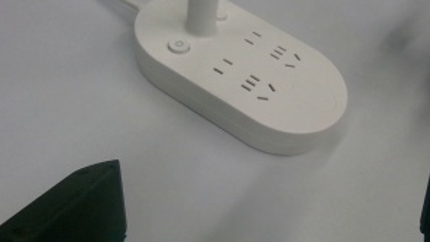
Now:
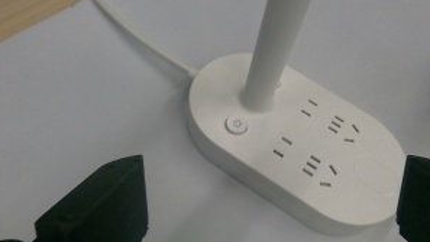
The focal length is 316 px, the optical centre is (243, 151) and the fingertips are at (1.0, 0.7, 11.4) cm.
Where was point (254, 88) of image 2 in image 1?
[195, 12]
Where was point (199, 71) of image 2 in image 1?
[146, 4]
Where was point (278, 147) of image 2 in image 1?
[218, 66]
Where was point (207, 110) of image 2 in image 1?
[151, 32]
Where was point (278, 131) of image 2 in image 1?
[220, 53]
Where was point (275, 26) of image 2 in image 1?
out of view
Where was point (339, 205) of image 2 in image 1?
[276, 115]
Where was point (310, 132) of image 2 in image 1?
[251, 56]
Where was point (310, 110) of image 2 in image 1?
[253, 40]
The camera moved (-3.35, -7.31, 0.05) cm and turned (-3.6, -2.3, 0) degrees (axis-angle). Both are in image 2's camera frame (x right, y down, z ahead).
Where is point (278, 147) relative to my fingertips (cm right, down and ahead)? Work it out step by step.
Same point in image 1: (218, 66)
Lens distortion: small
Corrected for the turn = (218, 66) rotated by (3.6, 2.3, 0) degrees = (230, 45)
Parallax in y = 45 - 147 = -102 px
Pixels from centre = 45 - 151 = -106 px
Depth = (focal length * move down - pixels from centre * move ahead) / parallax = (316 * (-7.31) - (-106) * 0.05) / (-102) = (-2309.96 - (-5.3)) / (-102) = -2304.66 / (-102) = 22.6 cm
Right of the camera = (x - centre x) * depth / focal length = (278 - 243) * 22.6 / 316 = 2.5 cm
Down from the camera = (y - centre y) * depth / focal length = (147 - 151) * 22.6 / 316 = -0.3 cm
From the fingertips = (right, down, depth) - fingertips = (2.5, -0.3, 22.6) - (1.0, 0.7, 11.4) = (1.5, -1.0, 11.2) cm
Between the fingers? no
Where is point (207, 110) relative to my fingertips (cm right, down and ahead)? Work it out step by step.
Same point in image 1: (151, 32)
Lens distortion: small
Corrected for the turn = (151, 32) rotated by (3.6, 2.3, 0) degrees = (162, 10)
Parallax in y = 10 - 110 = -100 px
Pixels from centre = 10 - 151 = -141 px
Depth = (focal length * move down - pixels from centre * move ahead) / parallax = (316 * (-7.31) - (-141) * 0.05) / (-100) = (-2309.96 - (-7.05)) / (-100) = -2302.91 / (-100) = 23.0 cm
Right of the camera = (x - centre x) * depth / focal length = (207 - 243) * 23.0 / 316 = -2.6 cm
Down from the camera = (y - centre y) * depth / focal length = (110 - 151) * 23.0 / 316 = -3.0 cm
From the fingertips = (right, down, depth) - fingertips = (-2.6, -3.0, 23.0) - (1.0, 0.7, 11.4) = (-3.6, -3.7, 11.6) cm
Between the fingers? no
